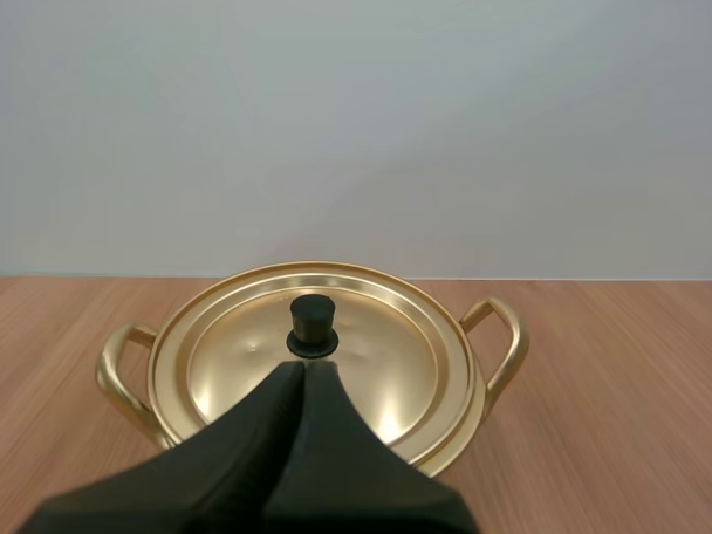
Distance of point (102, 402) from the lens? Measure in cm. About 30.0 cm
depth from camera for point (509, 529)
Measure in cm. About 23.2 cm
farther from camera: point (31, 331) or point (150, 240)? Point (150, 240)
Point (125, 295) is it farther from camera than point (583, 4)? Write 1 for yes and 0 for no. 1
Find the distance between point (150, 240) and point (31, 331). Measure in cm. About 11.9 cm
